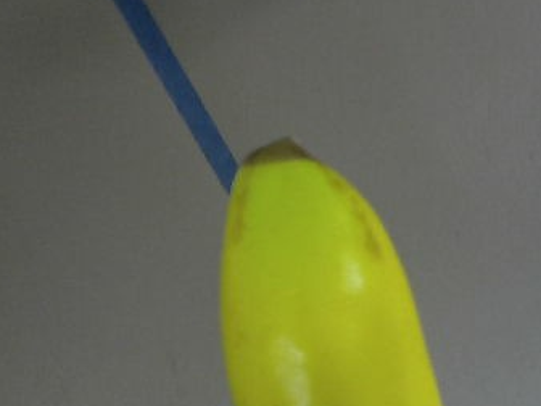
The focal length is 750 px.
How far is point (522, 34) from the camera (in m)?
0.34
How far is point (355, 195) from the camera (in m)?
0.17
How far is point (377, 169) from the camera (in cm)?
33.5
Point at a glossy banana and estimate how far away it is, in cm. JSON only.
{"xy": [329, 366], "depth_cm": 15.1}
